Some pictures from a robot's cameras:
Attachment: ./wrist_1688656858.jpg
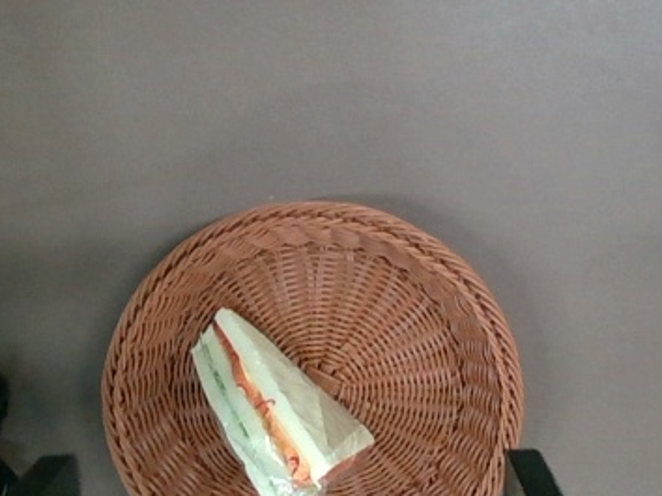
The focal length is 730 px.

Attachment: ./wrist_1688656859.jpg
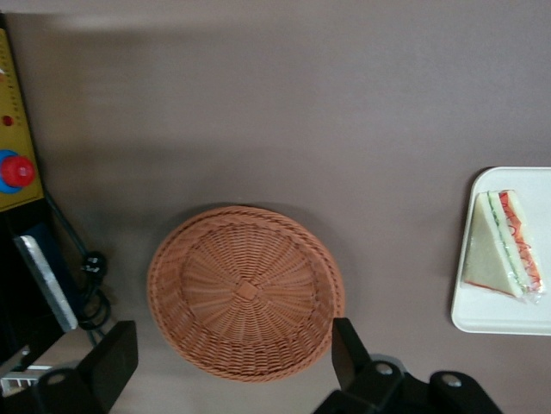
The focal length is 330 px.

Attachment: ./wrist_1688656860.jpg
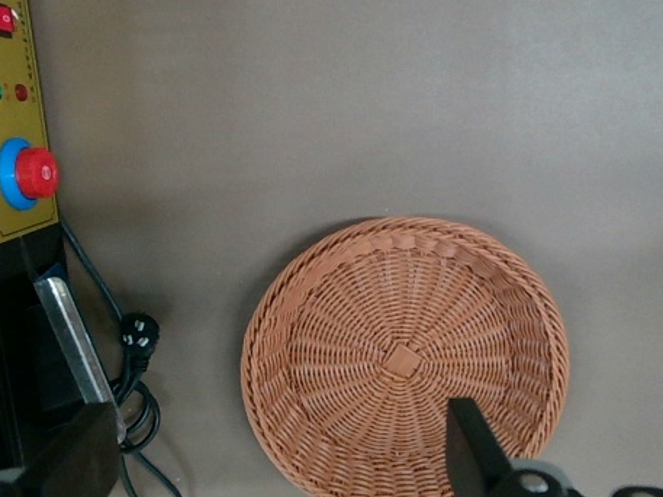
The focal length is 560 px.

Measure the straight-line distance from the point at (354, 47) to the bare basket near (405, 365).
30.1 cm
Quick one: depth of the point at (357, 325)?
53.7 cm
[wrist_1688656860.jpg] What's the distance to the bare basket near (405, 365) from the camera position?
54.3 cm
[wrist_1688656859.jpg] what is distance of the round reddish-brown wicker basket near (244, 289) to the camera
52.5 cm
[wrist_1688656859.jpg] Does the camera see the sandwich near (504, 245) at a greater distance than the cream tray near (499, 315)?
No
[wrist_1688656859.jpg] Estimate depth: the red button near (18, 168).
43.7 cm
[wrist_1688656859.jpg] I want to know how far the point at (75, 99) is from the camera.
47.9 cm
